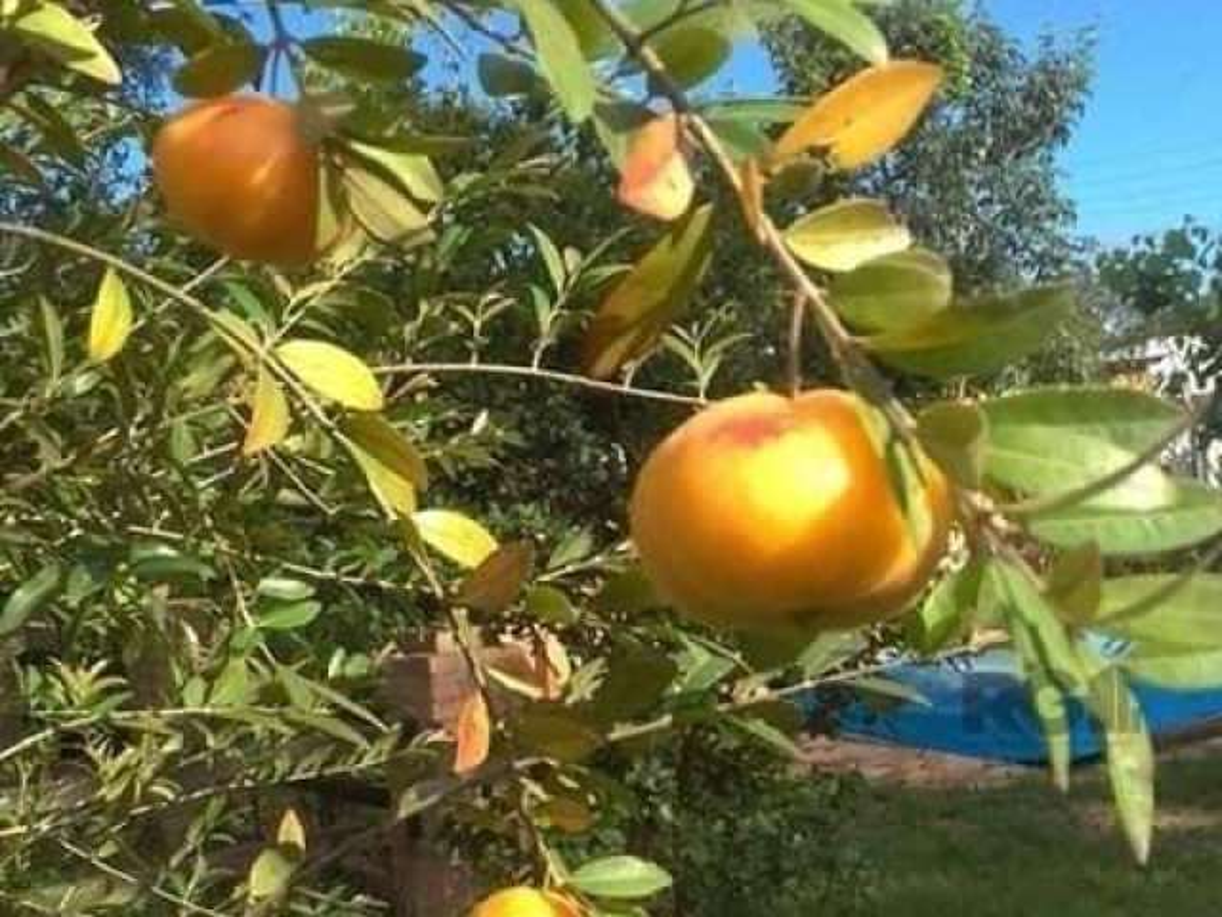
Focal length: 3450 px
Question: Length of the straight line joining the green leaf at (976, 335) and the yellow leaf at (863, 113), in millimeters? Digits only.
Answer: 37

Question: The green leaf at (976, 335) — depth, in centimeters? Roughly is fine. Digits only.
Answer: 36

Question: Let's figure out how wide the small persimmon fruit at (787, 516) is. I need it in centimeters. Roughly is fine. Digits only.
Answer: 3

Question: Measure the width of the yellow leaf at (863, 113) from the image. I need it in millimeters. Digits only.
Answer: 9

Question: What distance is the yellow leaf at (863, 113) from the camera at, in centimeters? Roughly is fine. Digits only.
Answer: 39

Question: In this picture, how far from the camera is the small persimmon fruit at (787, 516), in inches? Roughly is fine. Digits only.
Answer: 13

